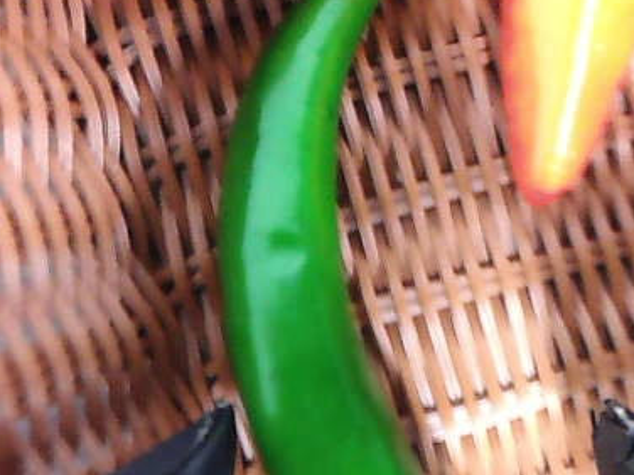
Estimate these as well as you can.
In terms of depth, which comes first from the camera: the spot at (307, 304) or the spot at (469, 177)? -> spot at (307, 304)
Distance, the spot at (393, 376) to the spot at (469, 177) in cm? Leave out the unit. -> 5
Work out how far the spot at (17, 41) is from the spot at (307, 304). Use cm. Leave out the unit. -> 7
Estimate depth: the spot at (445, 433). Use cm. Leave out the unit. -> 16
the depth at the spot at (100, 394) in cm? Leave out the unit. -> 14
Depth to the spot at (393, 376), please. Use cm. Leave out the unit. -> 16
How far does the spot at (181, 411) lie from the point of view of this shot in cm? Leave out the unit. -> 16
